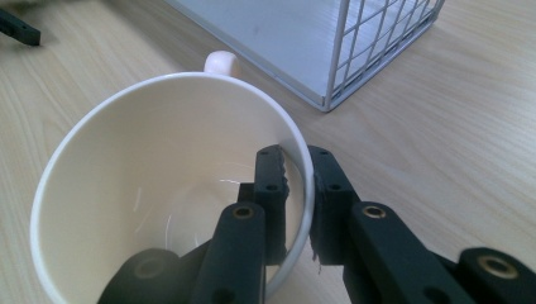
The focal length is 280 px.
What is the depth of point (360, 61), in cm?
21.5
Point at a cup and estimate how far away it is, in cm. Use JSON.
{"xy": [151, 162], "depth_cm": 15.2}
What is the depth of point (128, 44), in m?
0.275
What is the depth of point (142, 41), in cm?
27.7
